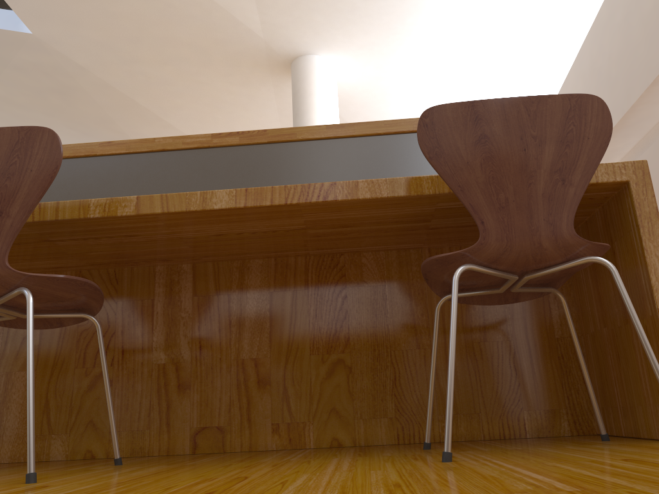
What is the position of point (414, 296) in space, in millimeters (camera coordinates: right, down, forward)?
(251, 146, 1693)

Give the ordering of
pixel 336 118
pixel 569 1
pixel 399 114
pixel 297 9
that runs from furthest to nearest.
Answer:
1. pixel 399 114
2. pixel 336 118
3. pixel 297 9
4. pixel 569 1

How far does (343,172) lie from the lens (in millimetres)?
1869

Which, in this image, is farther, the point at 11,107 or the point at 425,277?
the point at 11,107

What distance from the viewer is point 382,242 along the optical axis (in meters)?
1.64

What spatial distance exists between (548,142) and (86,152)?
1.50m

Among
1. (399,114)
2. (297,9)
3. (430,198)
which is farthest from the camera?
(399,114)

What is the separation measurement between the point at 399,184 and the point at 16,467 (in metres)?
1.16

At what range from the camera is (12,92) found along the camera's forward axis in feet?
21.7

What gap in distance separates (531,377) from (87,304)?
3.91 feet

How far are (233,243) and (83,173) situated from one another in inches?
27.8

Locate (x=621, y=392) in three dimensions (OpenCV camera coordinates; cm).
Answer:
(71, 35, 139)

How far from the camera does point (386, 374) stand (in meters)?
1.64

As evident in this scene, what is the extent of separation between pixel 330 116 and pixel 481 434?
3928 mm

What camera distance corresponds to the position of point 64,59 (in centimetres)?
563

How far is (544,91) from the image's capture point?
14.4 feet

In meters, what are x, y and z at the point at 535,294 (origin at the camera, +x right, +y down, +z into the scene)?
(0.50, 0.12, 1.38)

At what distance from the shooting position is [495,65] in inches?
205

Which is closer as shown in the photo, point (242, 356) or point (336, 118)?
point (242, 356)

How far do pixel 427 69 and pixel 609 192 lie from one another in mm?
4275

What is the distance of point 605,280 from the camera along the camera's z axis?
1440 mm

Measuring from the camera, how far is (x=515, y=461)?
0.92 m

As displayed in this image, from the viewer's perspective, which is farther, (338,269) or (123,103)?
(123,103)
